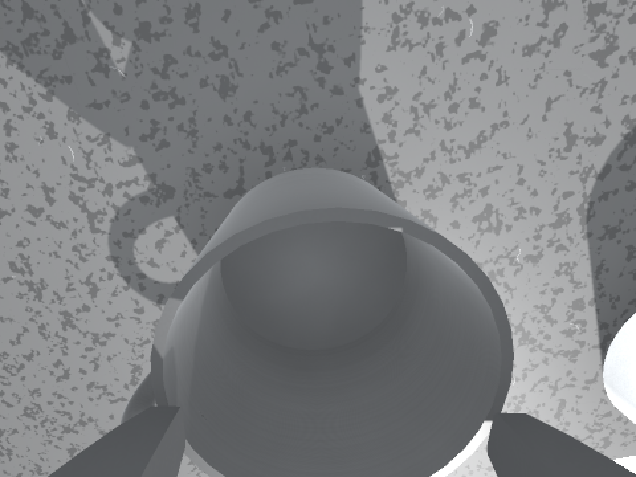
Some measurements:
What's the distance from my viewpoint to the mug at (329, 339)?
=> 17 centimeters
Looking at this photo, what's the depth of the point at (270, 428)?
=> 12 centimeters
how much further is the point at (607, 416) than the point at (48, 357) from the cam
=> 3 centimeters
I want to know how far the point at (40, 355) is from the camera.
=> 17 centimeters
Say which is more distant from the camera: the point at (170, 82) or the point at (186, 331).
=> the point at (170, 82)
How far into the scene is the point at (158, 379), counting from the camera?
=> 9 centimeters
